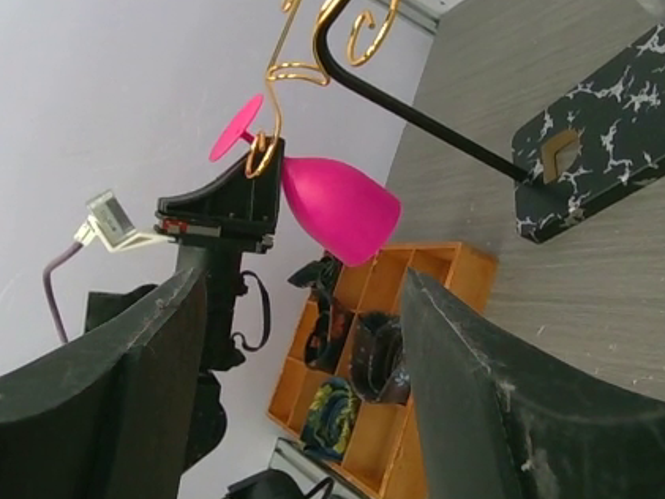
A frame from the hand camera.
Q1. I'd like the distance from the camera to the spot at pixel (541,52). (in centimetres) Digits only.
A1. 71.1

Q2. I'd like the distance from the camera to the spot at pixel (90,458). (in centimetres) Digits only.
A2. 7.4

Q3. I'd like the distance from the camera to the spot at pixel (122,7). (in centimetres) Digits only.
A3. 84.7

Q4. I'd like the distance from the camera to the spot at pixel (492,465). (in centimetres) Digits only.
A4. 8.0

